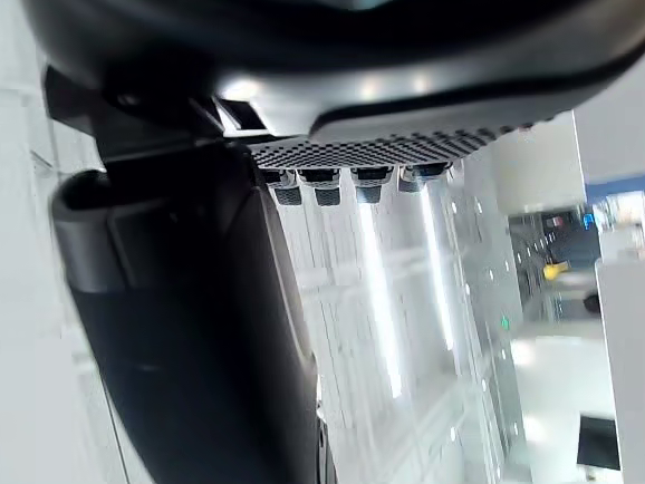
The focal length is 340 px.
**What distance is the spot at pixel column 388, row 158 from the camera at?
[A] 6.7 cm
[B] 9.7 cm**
B

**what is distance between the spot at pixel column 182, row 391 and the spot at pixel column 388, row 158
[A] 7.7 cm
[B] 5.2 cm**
A

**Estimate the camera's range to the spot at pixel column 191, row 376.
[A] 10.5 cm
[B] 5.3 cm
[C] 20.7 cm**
B

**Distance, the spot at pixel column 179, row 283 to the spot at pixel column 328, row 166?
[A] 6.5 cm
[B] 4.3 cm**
A

